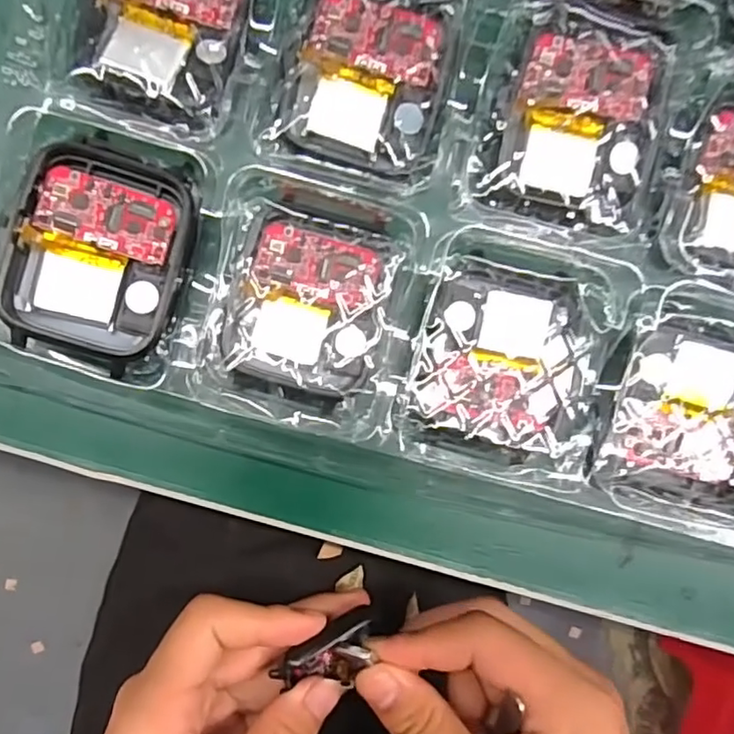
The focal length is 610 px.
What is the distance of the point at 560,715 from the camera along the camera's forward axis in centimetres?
19.5

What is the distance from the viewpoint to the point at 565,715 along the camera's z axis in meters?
0.195

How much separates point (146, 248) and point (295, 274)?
3.6cm

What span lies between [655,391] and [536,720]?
115 mm

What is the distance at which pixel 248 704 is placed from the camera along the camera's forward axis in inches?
8.60

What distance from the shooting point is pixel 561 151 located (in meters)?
0.168

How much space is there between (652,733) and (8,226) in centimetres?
111.2

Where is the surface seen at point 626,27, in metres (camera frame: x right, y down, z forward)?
(0.057, -0.075, 0.164)

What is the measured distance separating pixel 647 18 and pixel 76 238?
140mm

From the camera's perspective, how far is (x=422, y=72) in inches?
6.42

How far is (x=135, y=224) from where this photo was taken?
0.138 metres

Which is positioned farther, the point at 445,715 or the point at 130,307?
the point at 445,715

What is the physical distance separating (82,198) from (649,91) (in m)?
0.135

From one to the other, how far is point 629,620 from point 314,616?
10.2 cm

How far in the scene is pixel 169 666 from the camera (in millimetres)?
185

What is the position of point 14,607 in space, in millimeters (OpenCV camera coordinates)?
(-489, 332, 744)

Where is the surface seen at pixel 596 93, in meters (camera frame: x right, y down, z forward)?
(0.052, -0.063, 0.167)

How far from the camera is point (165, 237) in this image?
139mm

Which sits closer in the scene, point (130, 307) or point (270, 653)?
point (130, 307)

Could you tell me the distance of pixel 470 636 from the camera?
211mm
